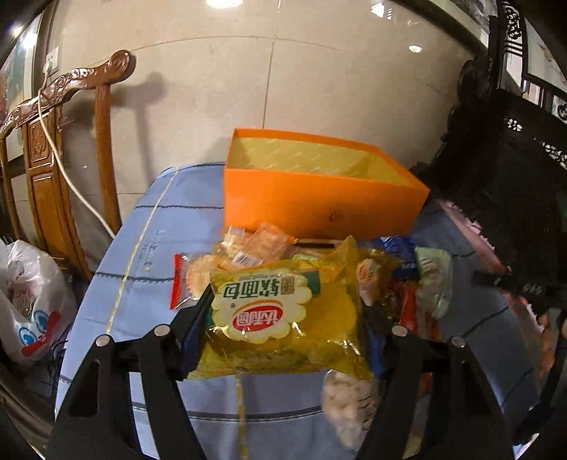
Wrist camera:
[INFO] point (341, 145) depth (from camera): 0.463 meters
[INFO] more distant: point (131, 251) or point (354, 262): point (131, 251)
[INFO] depth order point (186, 330) vs point (104, 329) - farther: point (104, 329)
[INFO] point (215, 74) distance from viewpoint: 0.363 meters
[INFO] camera range to point (290, 155): 0.464 meters
[INFO] true distance point (354, 262) to point (131, 251): 0.318 meters
[INFO] point (290, 155)–point (104, 329) distance: 0.466 meters
